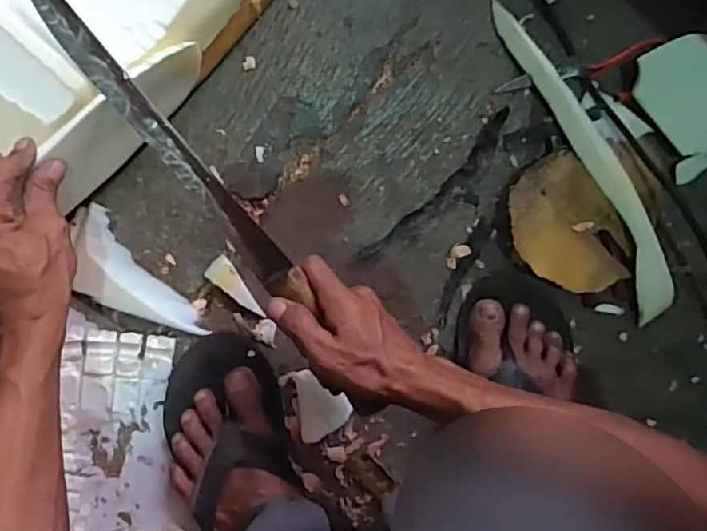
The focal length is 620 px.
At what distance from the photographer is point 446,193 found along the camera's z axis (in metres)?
0.590

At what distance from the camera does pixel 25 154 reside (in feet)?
1.458

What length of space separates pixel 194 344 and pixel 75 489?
0.587 ft

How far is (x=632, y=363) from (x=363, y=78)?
0.390 m

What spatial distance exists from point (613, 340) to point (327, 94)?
1.227 ft

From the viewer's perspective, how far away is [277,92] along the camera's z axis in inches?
22.29

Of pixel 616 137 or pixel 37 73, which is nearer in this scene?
pixel 37 73

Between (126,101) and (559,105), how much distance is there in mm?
371

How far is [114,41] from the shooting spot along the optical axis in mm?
449

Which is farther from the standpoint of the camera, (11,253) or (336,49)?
(336,49)

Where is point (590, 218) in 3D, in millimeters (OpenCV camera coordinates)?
(219, -44, 572)

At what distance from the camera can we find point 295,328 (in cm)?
47.6

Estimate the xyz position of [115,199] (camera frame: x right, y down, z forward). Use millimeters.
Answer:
(-225, -63, 575)

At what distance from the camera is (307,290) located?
1.607 ft

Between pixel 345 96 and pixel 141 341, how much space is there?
11.84 inches

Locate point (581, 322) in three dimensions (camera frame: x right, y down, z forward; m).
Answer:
(0.226, 0.055, 0.620)

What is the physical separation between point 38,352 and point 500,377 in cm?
38.5

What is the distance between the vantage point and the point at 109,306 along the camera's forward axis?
589 mm

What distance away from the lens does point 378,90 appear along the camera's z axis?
1.880ft

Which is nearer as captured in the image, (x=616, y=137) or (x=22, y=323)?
(x=22, y=323)

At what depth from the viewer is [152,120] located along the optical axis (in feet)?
1.456
